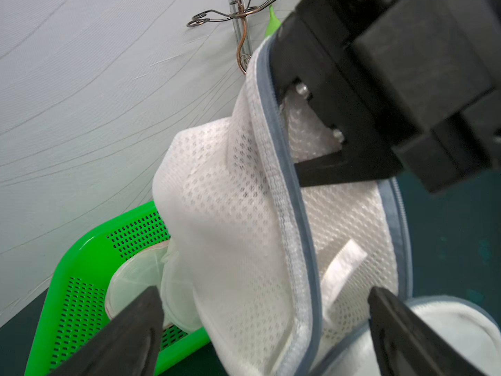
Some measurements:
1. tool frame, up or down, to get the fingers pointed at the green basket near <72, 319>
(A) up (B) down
B
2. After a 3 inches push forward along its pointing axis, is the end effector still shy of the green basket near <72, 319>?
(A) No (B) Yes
B
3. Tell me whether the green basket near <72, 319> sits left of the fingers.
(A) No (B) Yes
B
